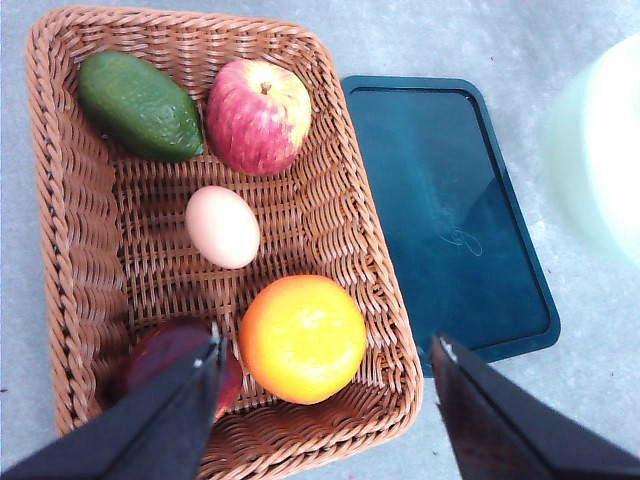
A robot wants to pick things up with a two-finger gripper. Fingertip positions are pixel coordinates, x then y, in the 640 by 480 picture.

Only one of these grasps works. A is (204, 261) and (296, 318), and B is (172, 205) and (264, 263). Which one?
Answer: B

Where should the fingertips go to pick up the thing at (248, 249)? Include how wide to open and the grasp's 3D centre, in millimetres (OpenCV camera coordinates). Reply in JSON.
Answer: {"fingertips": [[173, 252], [260, 219]], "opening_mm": 64, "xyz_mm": [-78, -3, 313]}

